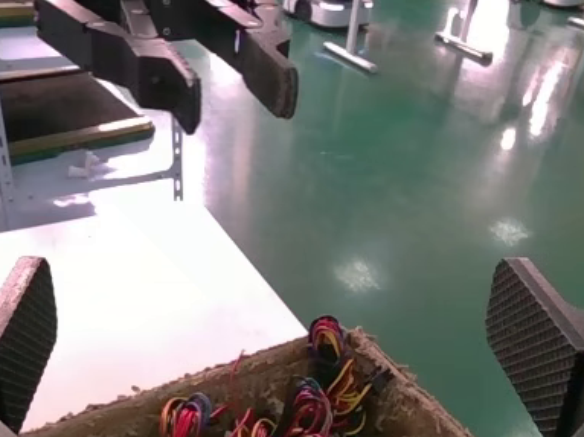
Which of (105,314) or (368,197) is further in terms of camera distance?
(368,197)

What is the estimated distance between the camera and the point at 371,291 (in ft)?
6.533

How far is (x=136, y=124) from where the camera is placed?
1.855 metres

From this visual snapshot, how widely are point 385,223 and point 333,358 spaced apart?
185.1cm

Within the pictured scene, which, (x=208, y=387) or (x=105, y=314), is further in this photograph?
(x=105, y=314)

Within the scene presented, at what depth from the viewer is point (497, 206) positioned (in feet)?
7.945

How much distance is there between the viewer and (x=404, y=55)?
12.323 feet

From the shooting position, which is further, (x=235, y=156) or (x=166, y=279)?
(x=235, y=156)

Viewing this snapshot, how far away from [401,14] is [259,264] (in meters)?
2.887

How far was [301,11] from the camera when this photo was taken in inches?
172.66

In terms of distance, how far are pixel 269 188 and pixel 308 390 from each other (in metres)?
2.071

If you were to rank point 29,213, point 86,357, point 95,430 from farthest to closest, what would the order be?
point 29,213 → point 86,357 → point 95,430

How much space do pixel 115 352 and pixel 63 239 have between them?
28.2 cm

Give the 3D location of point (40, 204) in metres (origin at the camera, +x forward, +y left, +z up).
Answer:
(1.696, 0.664, 0.036)

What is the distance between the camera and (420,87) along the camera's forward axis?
3349 mm

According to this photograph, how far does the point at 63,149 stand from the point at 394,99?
1878 mm

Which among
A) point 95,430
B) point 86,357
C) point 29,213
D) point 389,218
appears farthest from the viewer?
point 389,218

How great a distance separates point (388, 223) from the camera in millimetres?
2304

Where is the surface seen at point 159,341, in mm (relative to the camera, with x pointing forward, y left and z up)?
(829, 170, -157)

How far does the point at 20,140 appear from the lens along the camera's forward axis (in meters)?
1.689

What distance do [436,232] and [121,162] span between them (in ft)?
3.507

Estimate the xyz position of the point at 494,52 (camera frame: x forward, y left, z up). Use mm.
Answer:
(3821, -1106, 917)

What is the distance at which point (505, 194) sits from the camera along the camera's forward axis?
8.176 ft
